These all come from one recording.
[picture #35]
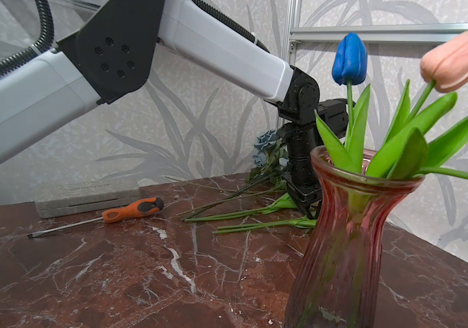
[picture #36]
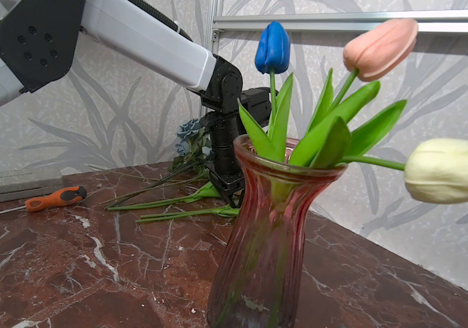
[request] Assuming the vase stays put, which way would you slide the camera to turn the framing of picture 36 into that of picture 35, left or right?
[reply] left
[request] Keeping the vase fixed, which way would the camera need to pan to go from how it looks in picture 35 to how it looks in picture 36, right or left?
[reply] right
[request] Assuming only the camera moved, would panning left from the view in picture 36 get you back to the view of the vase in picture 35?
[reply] yes
